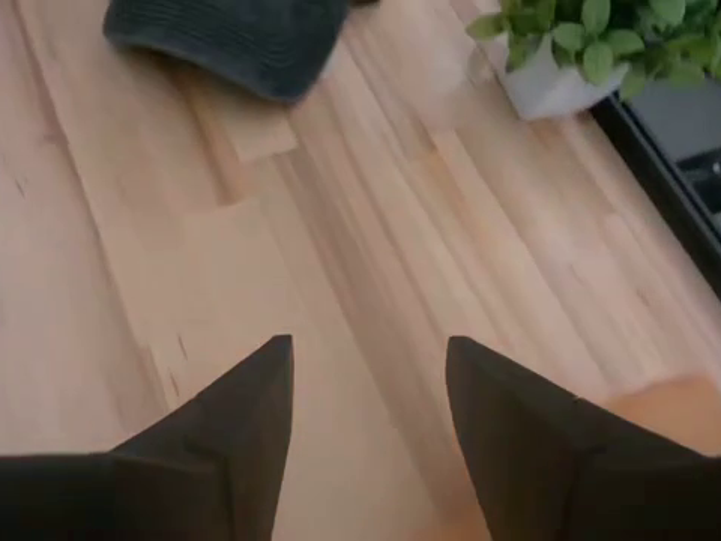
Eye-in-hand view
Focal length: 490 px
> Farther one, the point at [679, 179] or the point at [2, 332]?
The point at [679, 179].
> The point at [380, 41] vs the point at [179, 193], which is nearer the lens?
The point at [179, 193] sits closer.
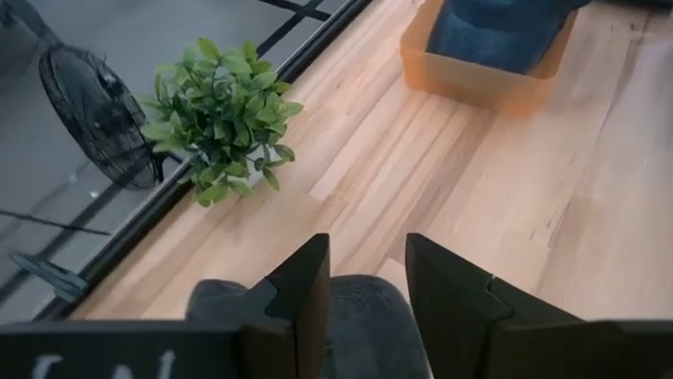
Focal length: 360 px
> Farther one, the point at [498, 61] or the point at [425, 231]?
The point at [498, 61].
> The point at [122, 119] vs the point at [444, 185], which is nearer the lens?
The point at [444, 185] sits closer.
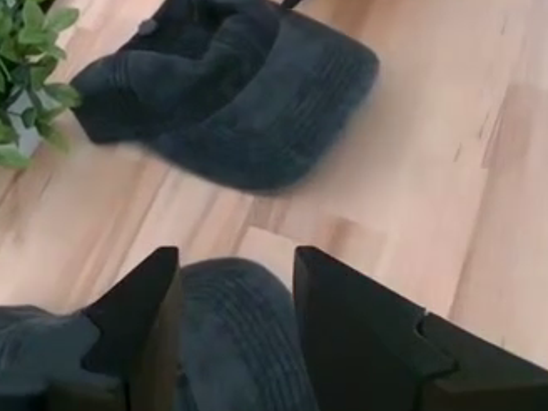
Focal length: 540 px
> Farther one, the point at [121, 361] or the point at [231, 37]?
The point at [231, 37].
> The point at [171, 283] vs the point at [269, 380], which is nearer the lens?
The point at [171, 283] sits closer.
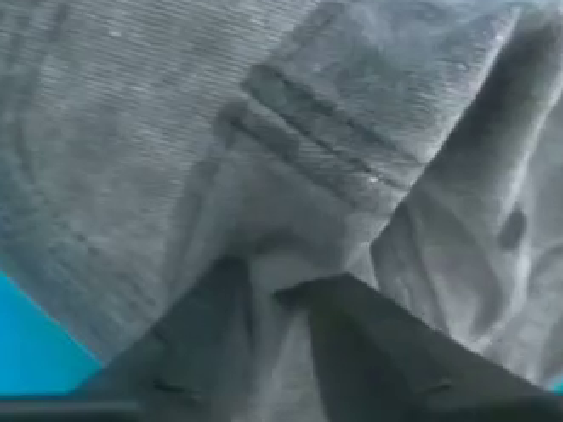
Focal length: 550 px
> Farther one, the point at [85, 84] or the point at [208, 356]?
The point at [85, 84].
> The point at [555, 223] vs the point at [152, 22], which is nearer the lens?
The point at [152, 22] sits closer.
